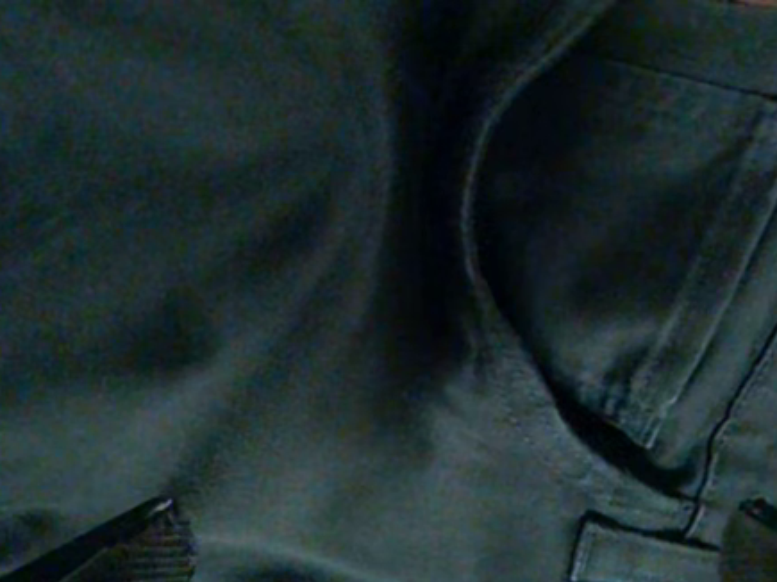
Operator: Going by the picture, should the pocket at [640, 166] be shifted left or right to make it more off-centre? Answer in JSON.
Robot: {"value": "right"}
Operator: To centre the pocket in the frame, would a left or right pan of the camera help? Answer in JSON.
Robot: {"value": "right"}
